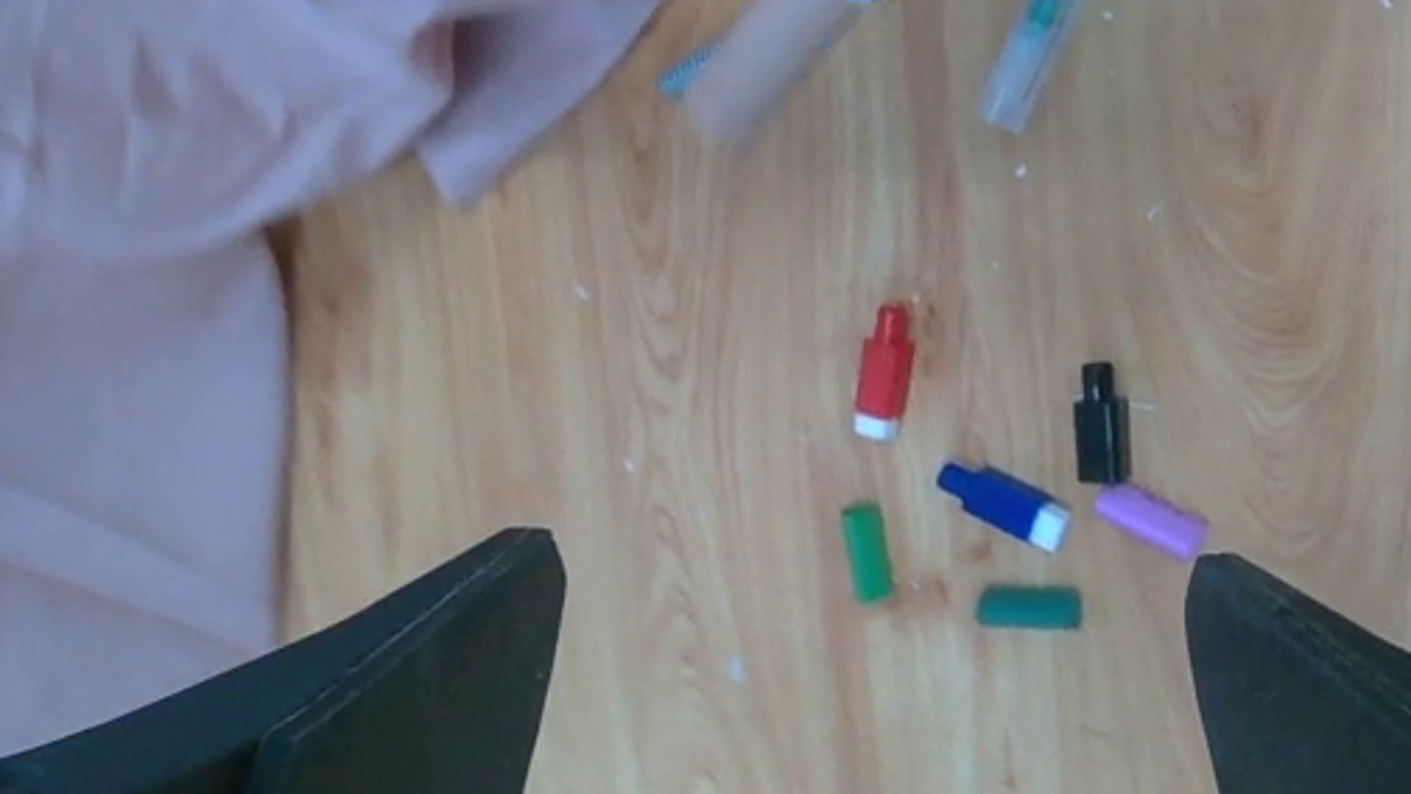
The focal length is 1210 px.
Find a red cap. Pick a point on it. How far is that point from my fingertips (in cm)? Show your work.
Where the fingertips would meet: at (867, 568), depth ≈ 14.9 cm
Red cap: at (889, 356), depth ≈ 36.7 cm
Forward = object depth − fingertip depth = 36.7 − 14.9 = 21.8 cm
Right of the fingertips ≈ 0.6 cm
Down from the fingertips ≈ -3.7 cm
Straight-line distance = √(forward² + right² + down²) = √(21.8² + 0.6² + (-3.7)²) = 22.1 cm
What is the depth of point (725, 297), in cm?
40.5
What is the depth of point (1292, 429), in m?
0.321
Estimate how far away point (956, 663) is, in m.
0.386
